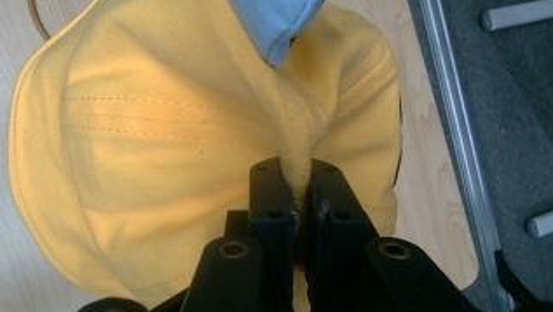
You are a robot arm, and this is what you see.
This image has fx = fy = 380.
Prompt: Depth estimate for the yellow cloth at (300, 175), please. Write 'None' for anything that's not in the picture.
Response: 10.2 cm

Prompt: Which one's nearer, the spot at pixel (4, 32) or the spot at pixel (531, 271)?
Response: The spot at pixel (4, 32)

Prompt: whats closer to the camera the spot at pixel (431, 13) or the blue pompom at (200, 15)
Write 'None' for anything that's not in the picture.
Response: None

